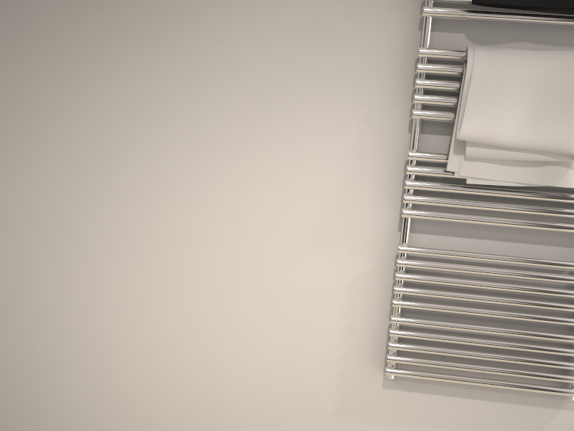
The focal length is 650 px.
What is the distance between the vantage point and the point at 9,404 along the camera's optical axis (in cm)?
185

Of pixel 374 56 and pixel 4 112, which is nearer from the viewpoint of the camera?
pixel 374 56

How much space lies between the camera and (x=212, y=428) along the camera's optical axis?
1794 millimetres

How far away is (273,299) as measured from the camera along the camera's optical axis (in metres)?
1.68

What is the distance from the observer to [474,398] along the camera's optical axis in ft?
5.51

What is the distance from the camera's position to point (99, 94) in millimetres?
1597

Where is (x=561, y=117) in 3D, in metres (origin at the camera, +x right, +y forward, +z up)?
(0.59, 1.38, 0.21)

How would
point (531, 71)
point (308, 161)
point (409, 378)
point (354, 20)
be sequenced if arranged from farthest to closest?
point (409, 378)
point (308, 161)
point (354, 20)
point (531, 71)

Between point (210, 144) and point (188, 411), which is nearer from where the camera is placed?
point (210, 144)

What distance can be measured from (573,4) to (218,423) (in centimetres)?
135

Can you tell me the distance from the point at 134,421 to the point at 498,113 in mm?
1249

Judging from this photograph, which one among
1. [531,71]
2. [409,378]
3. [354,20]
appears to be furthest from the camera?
[409,378]

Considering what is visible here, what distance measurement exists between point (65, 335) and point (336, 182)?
0.85 metres

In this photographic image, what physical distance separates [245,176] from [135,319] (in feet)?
1.62

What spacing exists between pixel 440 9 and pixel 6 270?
1.29 m

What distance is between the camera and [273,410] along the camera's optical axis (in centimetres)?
176

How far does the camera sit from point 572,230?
1.50 meters

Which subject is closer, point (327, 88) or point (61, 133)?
point (327, 88)

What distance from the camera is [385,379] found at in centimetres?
170

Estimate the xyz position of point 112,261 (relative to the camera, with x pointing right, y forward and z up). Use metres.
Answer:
(-0.46, 1.71, -0.12)

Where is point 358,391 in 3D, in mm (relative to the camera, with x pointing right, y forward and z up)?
(185, 1714, -456)

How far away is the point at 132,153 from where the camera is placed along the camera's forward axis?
5.33 ft

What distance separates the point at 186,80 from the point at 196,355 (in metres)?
0.72
